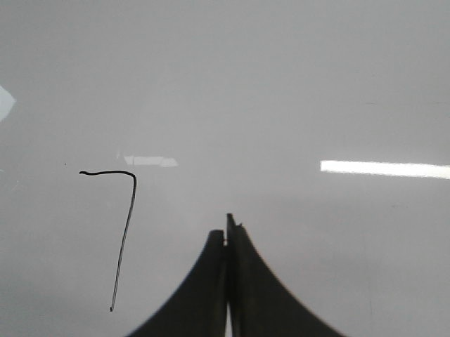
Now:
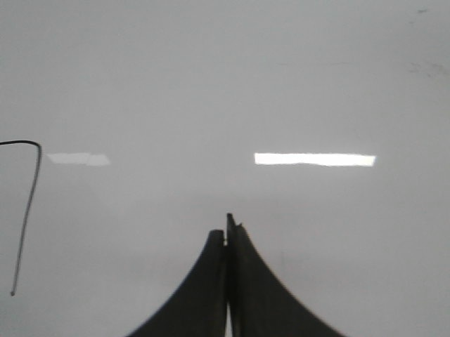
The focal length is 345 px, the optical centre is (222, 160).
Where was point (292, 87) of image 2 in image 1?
[382, 128]
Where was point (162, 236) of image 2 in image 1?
hidden
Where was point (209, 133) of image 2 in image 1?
[293, 172]
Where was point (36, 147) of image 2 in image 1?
[132, 176]
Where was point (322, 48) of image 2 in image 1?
[416, 87]
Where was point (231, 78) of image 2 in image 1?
[316, 117]
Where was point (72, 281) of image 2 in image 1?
[160, 304]
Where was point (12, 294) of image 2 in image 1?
[111, 309]
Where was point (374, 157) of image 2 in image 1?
out of view
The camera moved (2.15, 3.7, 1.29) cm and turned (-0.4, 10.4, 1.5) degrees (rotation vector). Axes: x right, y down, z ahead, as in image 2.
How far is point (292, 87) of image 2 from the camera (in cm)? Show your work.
In image 1: (382, 128)
Lens distortion: small
Without the rotation = (382, 128) rotated by (0.4, -10.4, -1.5) degrees = (310, 125)
Disparity in y = 125 - 87 = 38 px
Pixels from centre = 125 - 160 = -35 px
Depth = (focal length * move down - pixels from centre * move ahead) / disparity = (345 * 3.7 - (-35) * 1.29) / 38 = (1276.5 - (-45.15)) / 38 = 1321.65 / 38 = 34.8 cm
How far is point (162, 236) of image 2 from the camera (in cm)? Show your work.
In image 1: hidden, so can't triangulate
Estimated depth ~ 35.8 cm
